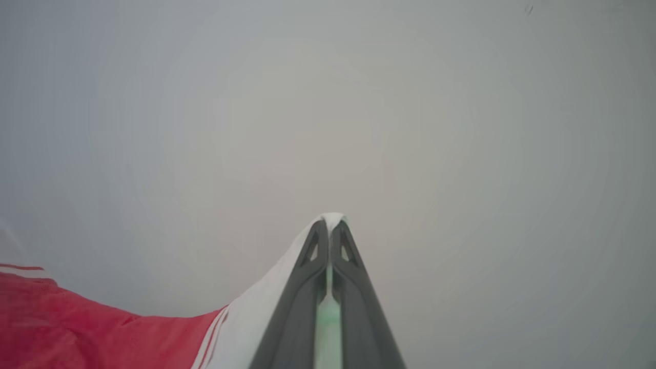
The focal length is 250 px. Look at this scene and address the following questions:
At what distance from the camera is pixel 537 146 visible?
28.5 cm

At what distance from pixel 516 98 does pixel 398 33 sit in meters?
0.154

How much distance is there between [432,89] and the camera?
29.9 centimetres

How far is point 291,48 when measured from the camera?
0.356 metres

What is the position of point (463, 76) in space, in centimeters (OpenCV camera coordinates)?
(15.2, -12.0, 28.0)

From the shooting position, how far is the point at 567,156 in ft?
0.937

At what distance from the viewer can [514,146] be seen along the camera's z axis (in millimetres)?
288

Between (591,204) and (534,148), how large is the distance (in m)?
0.111

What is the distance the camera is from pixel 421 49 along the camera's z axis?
0.952ft

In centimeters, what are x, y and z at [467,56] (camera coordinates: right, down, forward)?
(15.4, -14.2, 27.6)

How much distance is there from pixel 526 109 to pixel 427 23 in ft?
0.484

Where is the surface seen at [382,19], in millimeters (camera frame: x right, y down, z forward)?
(67, -202, 307)

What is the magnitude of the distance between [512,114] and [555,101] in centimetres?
5.1

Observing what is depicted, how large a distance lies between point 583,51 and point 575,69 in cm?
2.1

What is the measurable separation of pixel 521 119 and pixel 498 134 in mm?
29

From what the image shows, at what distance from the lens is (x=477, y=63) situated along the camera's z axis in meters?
0.276

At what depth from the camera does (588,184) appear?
0.974 ft

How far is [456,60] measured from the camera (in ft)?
0.914
